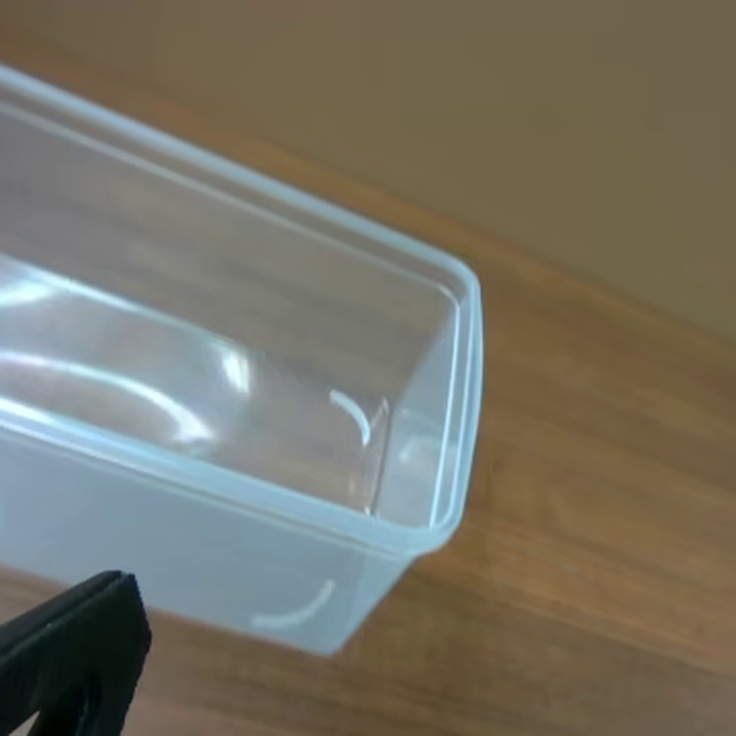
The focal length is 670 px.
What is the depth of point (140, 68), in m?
0.564
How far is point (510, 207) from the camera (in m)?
0.615
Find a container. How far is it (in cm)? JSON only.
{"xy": [146, 356], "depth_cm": 34.2}
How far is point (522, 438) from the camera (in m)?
0.421
